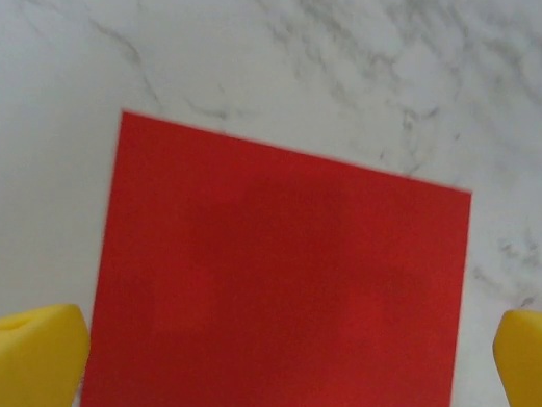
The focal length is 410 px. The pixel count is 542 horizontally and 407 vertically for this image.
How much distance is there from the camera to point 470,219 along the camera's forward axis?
235 mm

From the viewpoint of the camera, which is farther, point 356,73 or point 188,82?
point 356,73

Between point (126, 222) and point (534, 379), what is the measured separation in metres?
0.13

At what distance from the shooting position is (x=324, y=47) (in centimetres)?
18.5

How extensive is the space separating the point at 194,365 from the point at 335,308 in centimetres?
6.9

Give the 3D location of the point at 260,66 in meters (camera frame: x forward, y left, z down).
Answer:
(0.170, 0.004, -0.057)

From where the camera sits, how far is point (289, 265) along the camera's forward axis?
7.02 inches

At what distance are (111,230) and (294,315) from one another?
0.09 meters

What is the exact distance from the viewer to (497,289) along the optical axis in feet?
0.81

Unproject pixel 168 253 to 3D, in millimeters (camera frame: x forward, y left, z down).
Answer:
(154, 38, 19)

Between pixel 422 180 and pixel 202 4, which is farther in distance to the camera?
pixel 422 180

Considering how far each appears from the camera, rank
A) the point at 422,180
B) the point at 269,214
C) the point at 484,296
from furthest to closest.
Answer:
the point at 484,296 → the point at 422,180 → the point at 269,214

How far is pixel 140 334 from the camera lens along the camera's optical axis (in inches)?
5.90

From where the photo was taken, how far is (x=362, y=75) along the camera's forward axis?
19.5 centimetres

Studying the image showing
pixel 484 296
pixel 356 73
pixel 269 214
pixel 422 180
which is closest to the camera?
pixel 269 214

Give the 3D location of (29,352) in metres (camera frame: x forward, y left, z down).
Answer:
(0.078, 0.045, 0.028)

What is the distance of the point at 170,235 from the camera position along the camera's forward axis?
0.506 feet

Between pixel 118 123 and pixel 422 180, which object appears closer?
pixel 118 123

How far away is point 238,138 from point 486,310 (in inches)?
7.40

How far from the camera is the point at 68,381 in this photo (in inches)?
3.55

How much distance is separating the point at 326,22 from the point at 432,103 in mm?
76

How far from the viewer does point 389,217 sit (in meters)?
0.20

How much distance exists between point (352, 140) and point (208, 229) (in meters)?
0.08
